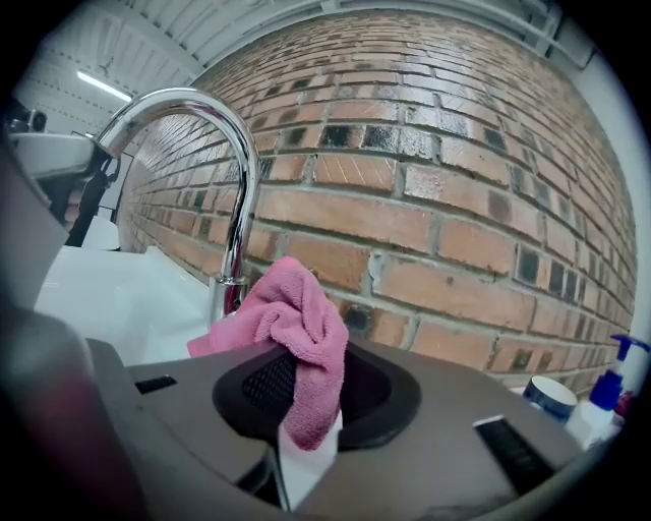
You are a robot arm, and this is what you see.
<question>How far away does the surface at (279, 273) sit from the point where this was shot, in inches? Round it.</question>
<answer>4 inches.</answer>
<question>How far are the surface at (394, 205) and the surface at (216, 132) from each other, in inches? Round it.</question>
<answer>20 inches.</answer>
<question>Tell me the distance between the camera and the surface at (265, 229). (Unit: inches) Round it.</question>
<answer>9 inches.</answer>
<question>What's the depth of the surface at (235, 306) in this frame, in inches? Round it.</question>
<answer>6 inches.</answer>
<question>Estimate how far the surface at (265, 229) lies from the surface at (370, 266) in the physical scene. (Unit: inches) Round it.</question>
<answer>6 inches.</answer>
